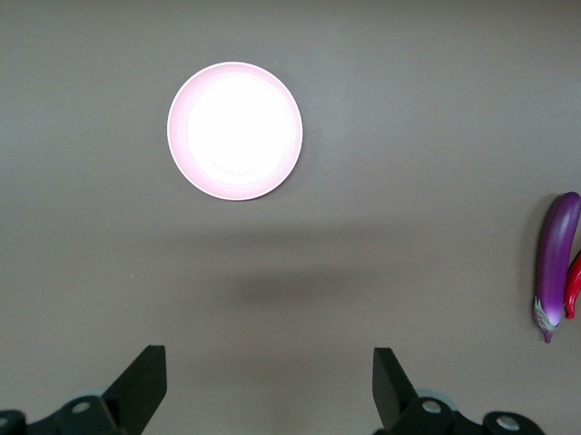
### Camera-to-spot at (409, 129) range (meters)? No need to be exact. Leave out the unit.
0.53

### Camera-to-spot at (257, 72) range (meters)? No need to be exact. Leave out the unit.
0.51

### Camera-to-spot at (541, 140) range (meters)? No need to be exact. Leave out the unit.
0.54

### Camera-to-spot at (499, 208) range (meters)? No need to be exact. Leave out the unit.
0.56

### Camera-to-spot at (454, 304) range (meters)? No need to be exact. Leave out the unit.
0.58

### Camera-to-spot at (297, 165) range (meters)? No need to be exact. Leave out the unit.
0.54

